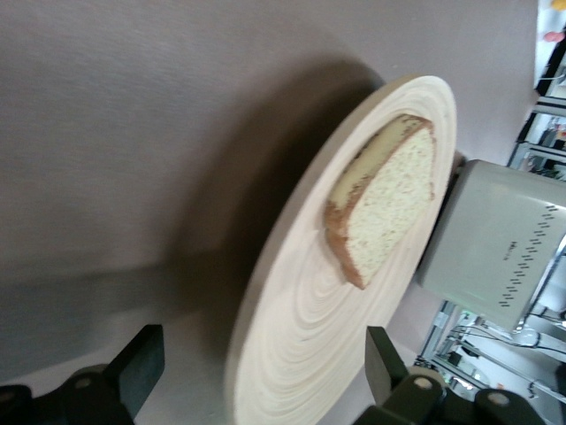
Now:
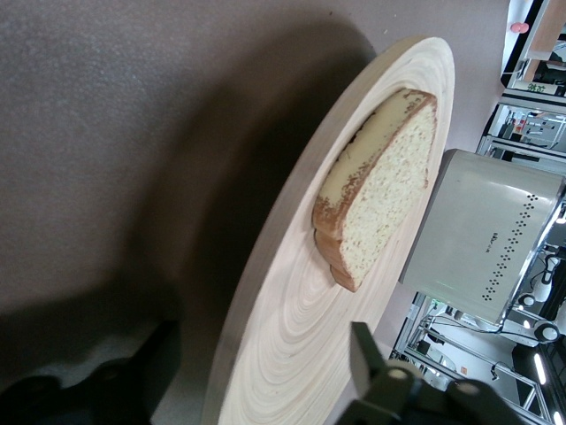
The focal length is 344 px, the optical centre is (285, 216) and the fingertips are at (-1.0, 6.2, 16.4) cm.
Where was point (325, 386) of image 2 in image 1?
[335, 374]
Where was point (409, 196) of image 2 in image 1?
[415, 206]
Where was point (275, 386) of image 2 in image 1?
[288, 363]
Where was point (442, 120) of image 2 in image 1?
[447, 140]
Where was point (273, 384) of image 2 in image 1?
[287, 361]
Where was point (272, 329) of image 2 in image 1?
[286, 310]
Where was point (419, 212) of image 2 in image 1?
[428, 221]
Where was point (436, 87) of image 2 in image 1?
[436, 112]
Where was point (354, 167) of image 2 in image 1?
[357, 178]
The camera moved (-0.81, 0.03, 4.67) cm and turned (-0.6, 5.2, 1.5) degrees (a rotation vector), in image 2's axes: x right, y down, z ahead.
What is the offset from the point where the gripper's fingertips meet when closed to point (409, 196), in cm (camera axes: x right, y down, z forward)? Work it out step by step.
In image 1: (415, 206)
Lens distortion: small
Without the rotation = (415, 206) rotated by (0.6, -5.2, -1.5) degrees = (380, 200)
Disparity in x = 380 − 409 = -29 px
Pixels from centre = 380 − 285 = 95 px
Depth = (focal length × move right − pixels from centre × move ahead) ÷ disparity = (344 × (-0.81) − 95 × 4.67) ÷ (-29) = (-278.64 − 443.65) ÷ (-29) = -722.29 ÷ (-29) = 24.9 cm
Right of the camera = (x − centre x) × depth ÷ focal length = (409 − 285) × 24.9 ÷ 344 = 9.0 cm
Down from the camera = (y − centre y) × depth ÷ focal length = (196 − 216) × 24.9 ÷ 344 = -1.4 cm
From the fingertips = (right, down, depth) − fingertips = (9.0, -1.4, 24.9) − (-1.0, 6.2, 16.4) = (10.0, -7.6, 8.5) cm
Between the fingers? no
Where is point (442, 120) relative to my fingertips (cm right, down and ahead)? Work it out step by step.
In image 1: (447, 140)
Lens distortion: small
Without the rotation = (447, 140) rotated by (0.6, -5.2, -1.5) degrees = (409, 135)
Disparity in x = 409 − 442 = -33 px
Pixels from centre = 409 − 285 = 124 px
Depth = (focal length × move right − pixels from centre × move ahead) ÷ disparity = (344 × (-0.81) − 124 × 4.67) ÷ (-33) = (-278.64 − 579.08) ÷ (-33) = -857.72 ÷ (-33) = 26.0 cm
Right of the camera = (x − centre x) × depth ÷ focal length = (442 − 285) × 26.0 ÷ 344 = 11.9 cm
Down from the camera = (y − centre y) × depth ÷ focal length = (120 − 216) × 26.0 ÷ 344 = -7.3 cm
From the fingertips = (right, down, depth) − fingertips = (11.9, -7.3, 26.0) − (-1.0, 6.2, 16.4) = (12.9, -13.5, 9.6) cm
Between the fingers? no
